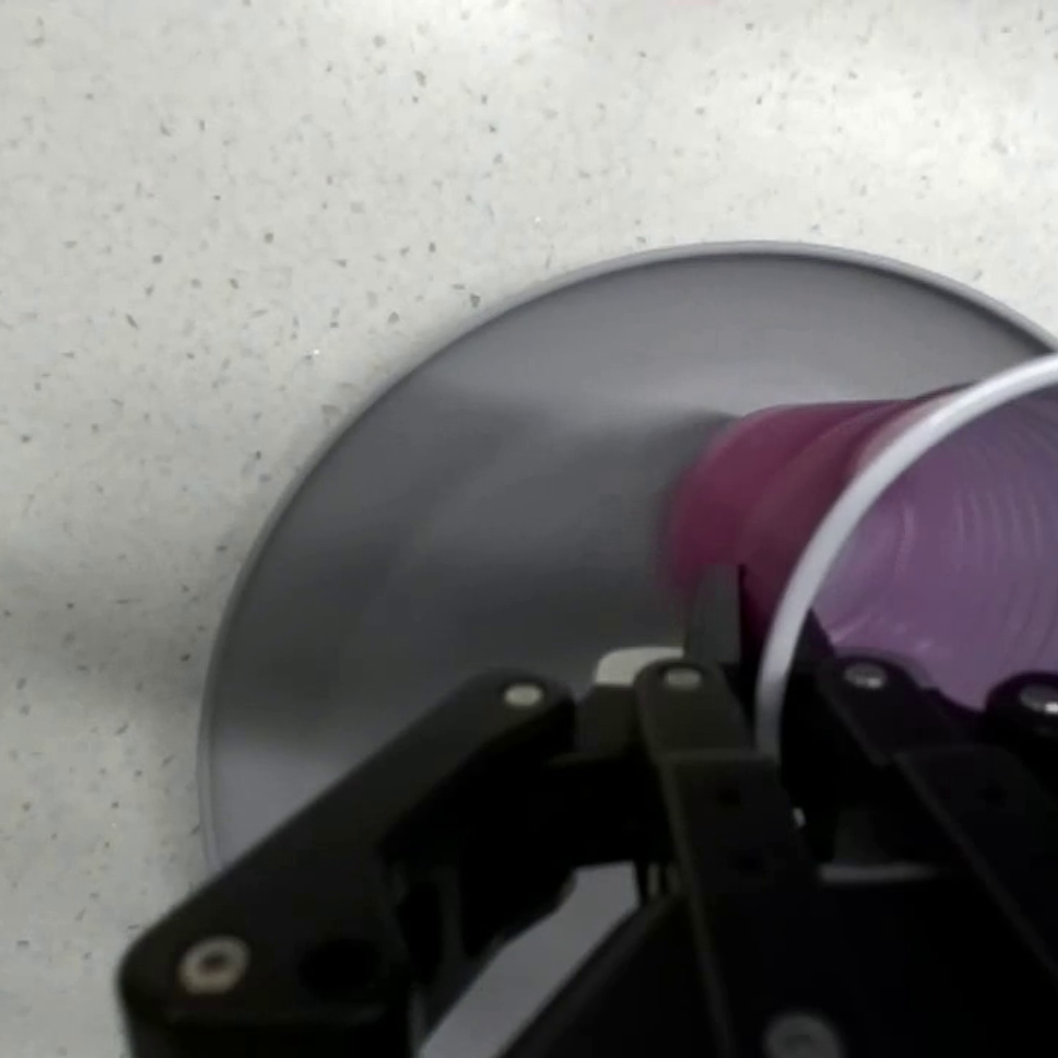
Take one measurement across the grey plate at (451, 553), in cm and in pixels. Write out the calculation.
Physical span ~ 20.2 cm
Opposite edges: (202, 761), (874, 257)
Apparent span = sqrt((874 - 202)**2 + (761 - 257)**2) = 840 px
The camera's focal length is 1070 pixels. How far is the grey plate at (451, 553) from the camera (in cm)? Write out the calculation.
Distance = focal length * physical span / apparent span = 1070 * 20.2 / 840 = 25.7 cm
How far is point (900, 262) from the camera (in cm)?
26.5
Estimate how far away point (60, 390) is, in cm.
25.7
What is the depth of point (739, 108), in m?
0.255
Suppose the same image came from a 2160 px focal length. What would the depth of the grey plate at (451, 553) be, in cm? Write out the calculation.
Distance = focal length * physical span / apparent span = 2160 * 20.2 / 840 = 51.9 cm
